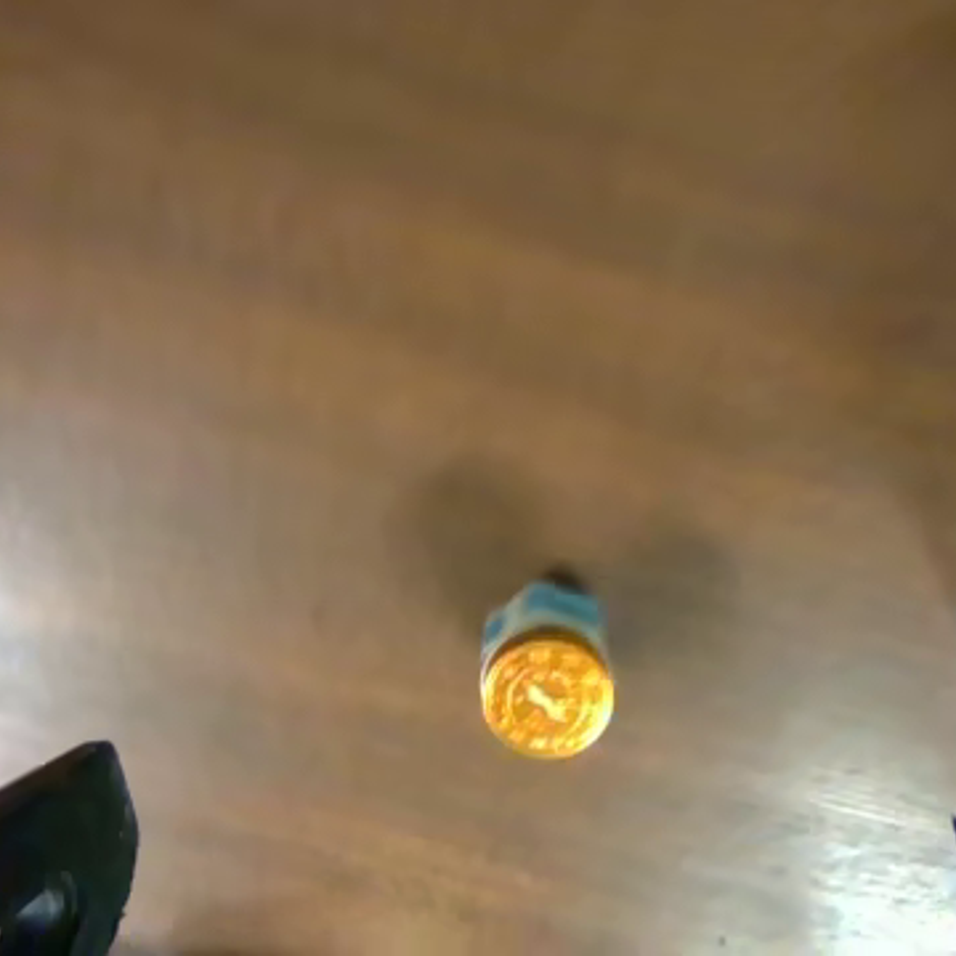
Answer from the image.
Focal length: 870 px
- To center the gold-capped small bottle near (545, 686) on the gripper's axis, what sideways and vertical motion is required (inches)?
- Left by 0.1 inches, down by 3.6 inches.
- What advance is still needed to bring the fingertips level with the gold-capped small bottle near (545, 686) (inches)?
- About 5.1 inches.
